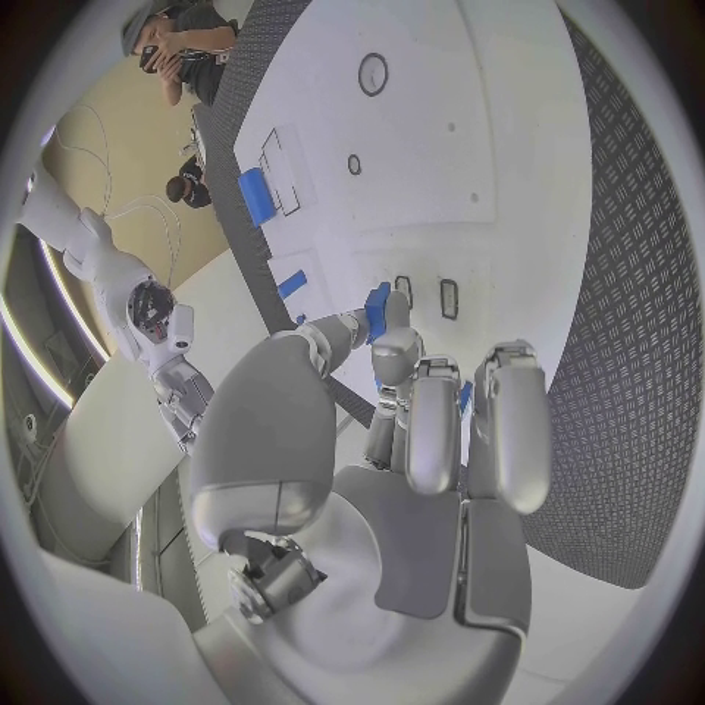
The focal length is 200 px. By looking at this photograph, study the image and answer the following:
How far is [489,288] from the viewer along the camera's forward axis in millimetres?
99

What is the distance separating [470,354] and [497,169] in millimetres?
99

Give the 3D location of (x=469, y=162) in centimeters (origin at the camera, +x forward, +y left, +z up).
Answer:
(6.9, -5.5, 7.5)

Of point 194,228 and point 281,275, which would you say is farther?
point 194,228

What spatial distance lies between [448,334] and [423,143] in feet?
0.332

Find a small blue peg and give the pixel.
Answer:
[378, 307]

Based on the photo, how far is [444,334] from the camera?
0.138 metres

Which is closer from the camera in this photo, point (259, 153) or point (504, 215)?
point (504, 215)

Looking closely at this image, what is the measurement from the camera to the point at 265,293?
47.4cm

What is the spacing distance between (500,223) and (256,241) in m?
0.403

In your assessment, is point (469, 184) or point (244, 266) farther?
point (244, 266)

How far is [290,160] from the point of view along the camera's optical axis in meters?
0.141

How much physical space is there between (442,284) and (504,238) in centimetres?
4.5

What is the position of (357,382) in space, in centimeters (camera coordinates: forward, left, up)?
(33.4, -0.3, -3.7)

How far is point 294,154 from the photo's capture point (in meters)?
0.140

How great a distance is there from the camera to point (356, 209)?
5.38 inches

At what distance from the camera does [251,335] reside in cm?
141.6

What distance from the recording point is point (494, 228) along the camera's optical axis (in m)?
0.081
